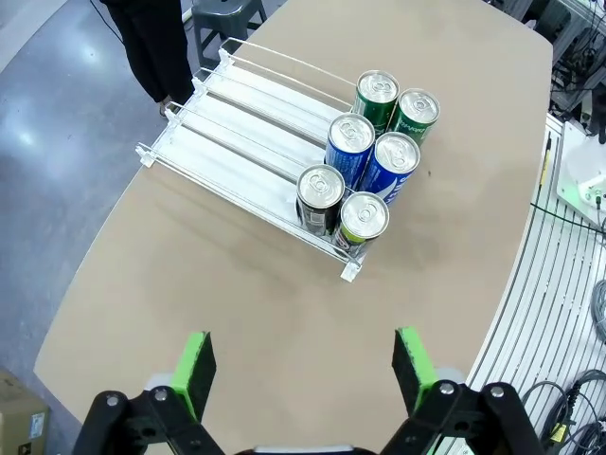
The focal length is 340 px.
1. Of the two, the spot at pixel <58, 154> and the dispenser seen at <238, 124>, which one is farther back? Tell me briefly.
The spot at pixel <58, 154> sits farther back.
2. Between the spot at pixel <463, 287> and the spot at pixel <579, 232>, how much farther out is the latter in cm? Tell me briefly.
About 15.4 cm.
3. Distance of the spot at pixel <516, 197> from the lens in cm? Tell me briefly.
49.1 cm from the camera.
4. Is the spot at pixel <394, 182> in excess of 60 cm from the lens?
No
5. Camera distance of the spot at pixel <501, 129> in cm? Tell me briefly.
Looks like 52.7 cm.
6. please estimate depth for the spot at pixel <386, 99>
Report lengths in cm. Tell me briefly.
Roughly 37.3 cm.
7. Compute the norm of the vector from the dispenser seen at <238, 124> to the spot at pixel <516, 197>. Report lengths in cm. Tell me briefly.
About 47.4 cm apart.
8. Distance between the spot at pixel <386, 99> and the spot at pixel <579, 232> please
Report lengths in cm. Tell me briefly.
My estimate is 61.0 cm.
